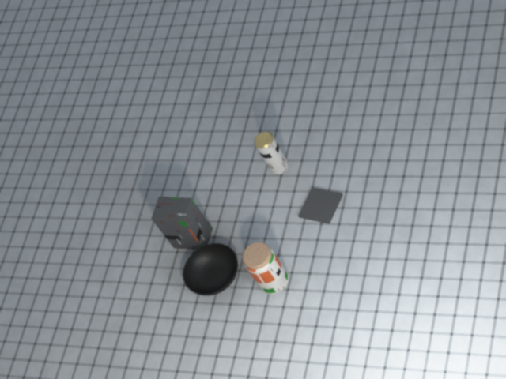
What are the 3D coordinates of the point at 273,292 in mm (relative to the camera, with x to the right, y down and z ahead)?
(52, 258, 3282)

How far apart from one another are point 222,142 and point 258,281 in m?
0.531

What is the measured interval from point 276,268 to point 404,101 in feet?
1.991

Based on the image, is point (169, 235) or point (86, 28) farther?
point (86, 28)

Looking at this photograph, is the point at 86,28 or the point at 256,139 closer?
the point at 256,139

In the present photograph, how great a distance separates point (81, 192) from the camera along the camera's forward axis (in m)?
3.705

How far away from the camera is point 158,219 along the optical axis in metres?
3.356

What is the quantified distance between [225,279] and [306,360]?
13.28 inches

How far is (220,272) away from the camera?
3.384 meters

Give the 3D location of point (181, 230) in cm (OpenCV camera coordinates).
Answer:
(-18.4, 10.5, 337.7)

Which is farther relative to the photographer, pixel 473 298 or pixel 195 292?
pixel 195 292

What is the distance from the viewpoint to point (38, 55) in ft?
13.378

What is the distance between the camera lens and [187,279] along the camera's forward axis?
337.2 centimetres

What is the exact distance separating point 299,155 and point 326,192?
157 millimetres

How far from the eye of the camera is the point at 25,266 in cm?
362.7

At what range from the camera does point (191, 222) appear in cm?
336.3

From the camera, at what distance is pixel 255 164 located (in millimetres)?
3541

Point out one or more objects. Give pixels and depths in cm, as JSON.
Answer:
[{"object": "tile", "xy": [320, 205], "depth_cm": 338.4}, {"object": "bowl", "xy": [210, 269], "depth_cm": 339.8}]
